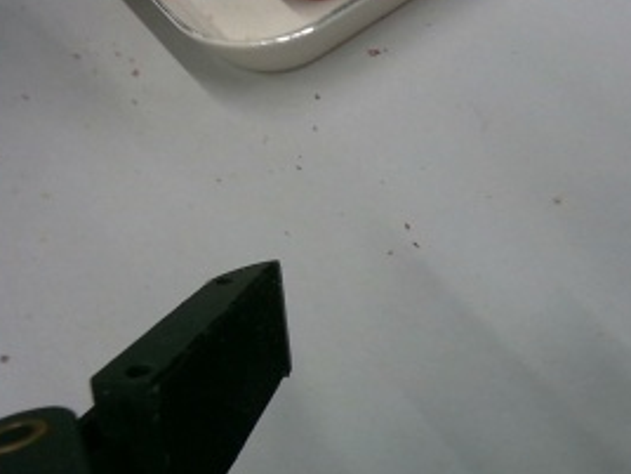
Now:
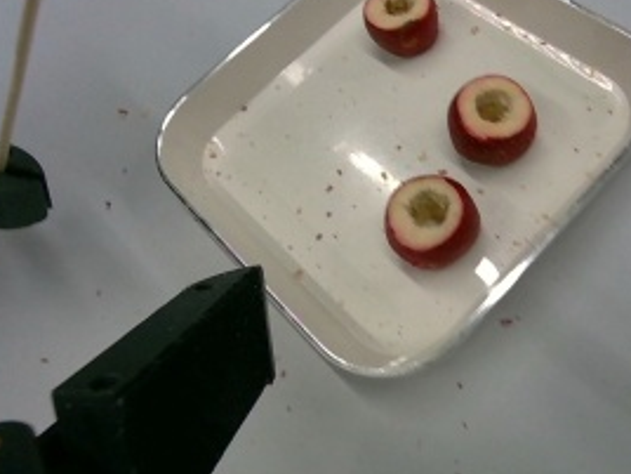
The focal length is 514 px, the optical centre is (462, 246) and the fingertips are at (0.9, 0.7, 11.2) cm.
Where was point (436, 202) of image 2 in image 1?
out of view
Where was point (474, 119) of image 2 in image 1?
out of view
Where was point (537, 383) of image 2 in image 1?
[394, 102]
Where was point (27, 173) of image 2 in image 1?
out of view
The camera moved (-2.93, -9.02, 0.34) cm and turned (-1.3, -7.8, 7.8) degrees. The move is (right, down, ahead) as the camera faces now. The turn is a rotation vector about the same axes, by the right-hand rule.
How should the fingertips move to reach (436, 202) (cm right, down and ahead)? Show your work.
Match in image 1: out of view, so can't triangulate
Depth by eye ≈ 16.9 cm
Right of the camera = (x - centre x) · depth / focal length = (436 - 462) · 16.9 / 514 = -0.9 cm
Down from the camera = (y - centre y) · depth / focal length = (202 - 246) · 16.9 / 514 = -1.4 cm
Offset = (right, down, depth) - fingertips = (-0.9, -1.4, 16.9) - (0.9, 0.7, 11.2) = (-1.8, -2.1, 5.7) cm
If I closed now, would that point be between the fingertips? no
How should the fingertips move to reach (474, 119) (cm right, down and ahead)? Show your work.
Match in image 1: out of view, so can't triangulate
Depth by eye ≈ 17.2 cm
Right of the camera = (x - centre x) · depth / focal length = (474 - 462) · 17.2 / 514 = 0.4 cm
Down from the camera = (y - centre y) · depth / focal length = (119 - 246) · 17.2 / 514 = -4.2 cm
Offset = (right, down, depth) - fingertips = (0.4, -4.2, 17.2) - (0.9, 0.7, 11.2) = (-0.5, -4.9, 6.0) cm
If I closed now, would that point be between the fingertips? no
